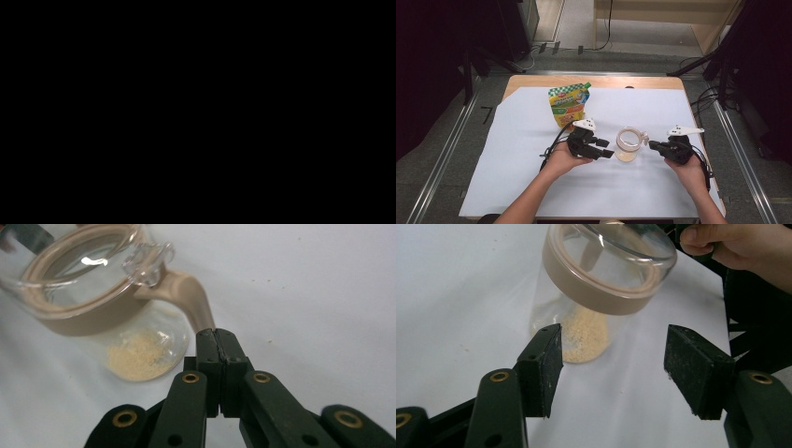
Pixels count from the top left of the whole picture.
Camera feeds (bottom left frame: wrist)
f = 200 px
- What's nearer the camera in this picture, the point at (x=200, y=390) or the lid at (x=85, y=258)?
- the point at (x=200, y=390)
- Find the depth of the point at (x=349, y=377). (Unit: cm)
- 14 centimeters
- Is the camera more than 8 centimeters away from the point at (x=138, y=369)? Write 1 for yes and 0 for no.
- 1
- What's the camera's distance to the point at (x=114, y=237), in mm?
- 131 millimeters
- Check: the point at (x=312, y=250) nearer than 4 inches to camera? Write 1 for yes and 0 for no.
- 0
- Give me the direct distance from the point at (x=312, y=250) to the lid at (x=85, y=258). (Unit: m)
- 0.22 meters
